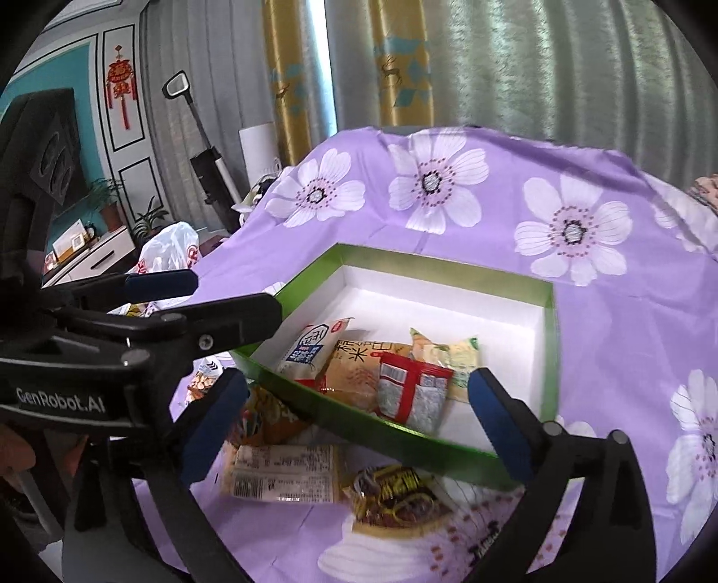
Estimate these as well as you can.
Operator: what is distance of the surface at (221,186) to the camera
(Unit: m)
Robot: 1.192 m
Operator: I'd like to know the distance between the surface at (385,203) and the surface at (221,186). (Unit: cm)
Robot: 102.6 cm
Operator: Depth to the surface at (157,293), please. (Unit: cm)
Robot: 14.2 cm
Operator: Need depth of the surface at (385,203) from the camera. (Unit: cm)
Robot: 59.0 cm
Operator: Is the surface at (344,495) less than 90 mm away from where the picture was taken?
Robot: no
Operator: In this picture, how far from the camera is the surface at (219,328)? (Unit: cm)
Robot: 7.9 cm
